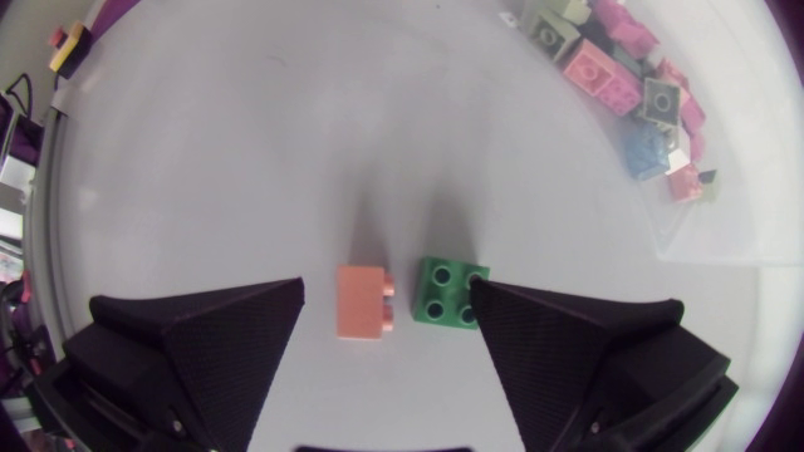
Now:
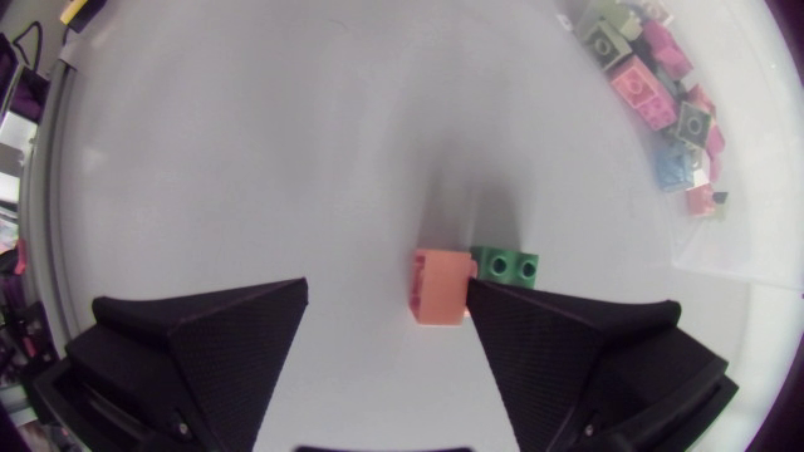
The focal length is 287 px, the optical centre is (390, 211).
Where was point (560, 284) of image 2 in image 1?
hidden
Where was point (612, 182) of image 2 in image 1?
[576, 173]
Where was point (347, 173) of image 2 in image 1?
[301, 200]
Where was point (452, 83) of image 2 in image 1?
[394, 102]
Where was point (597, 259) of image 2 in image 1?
[567, 254]
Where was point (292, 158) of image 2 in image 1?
[253, 192]
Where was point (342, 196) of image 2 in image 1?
[298, 221]
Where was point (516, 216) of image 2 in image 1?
[469, 222]
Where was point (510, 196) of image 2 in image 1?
[460, 203]
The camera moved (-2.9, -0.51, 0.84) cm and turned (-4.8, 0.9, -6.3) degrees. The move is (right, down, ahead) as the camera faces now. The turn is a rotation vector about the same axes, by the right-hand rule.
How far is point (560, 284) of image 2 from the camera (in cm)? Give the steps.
Match in image 1: hidden, so can't triangulate
Depth by eye ≈ 14.4 cm
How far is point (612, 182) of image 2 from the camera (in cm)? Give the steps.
Match in image 1: (576, 173)
Lens distortion: too large to triangulate
Depth by eye ≈ 15.5 cm
